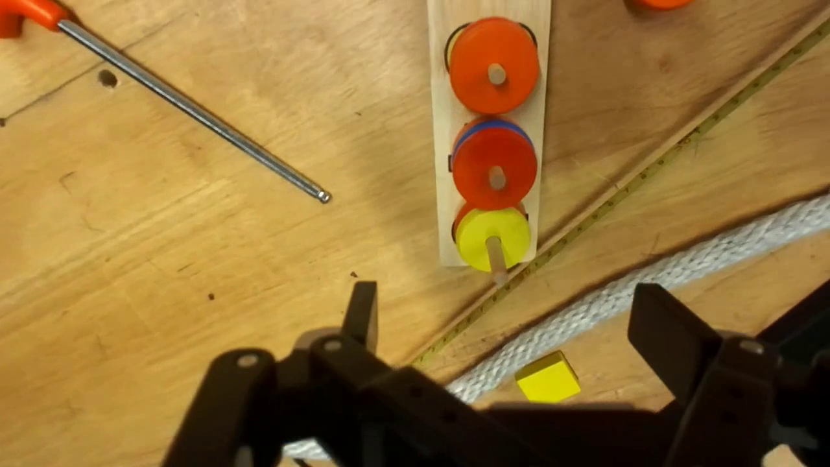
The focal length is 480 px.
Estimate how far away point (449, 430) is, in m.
0.080
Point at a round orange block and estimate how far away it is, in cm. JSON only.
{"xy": [495, 170], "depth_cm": 20.4}
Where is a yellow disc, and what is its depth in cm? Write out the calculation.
Pixel: (480, 242)
Edges: (454, 241), (530, 239)
Apparent span = sqrt((530 - 454)^2 + (241 - 239)^2) = 76 px
Physical span ≈ 3.6 cm
Depth = focal length * physical span / apparent span = 480 * 3.6 / 76 = 22.7 cm
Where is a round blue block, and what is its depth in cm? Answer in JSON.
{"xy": [495, 124], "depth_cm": 20.9}
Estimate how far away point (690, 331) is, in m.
0.128
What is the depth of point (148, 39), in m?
0.239
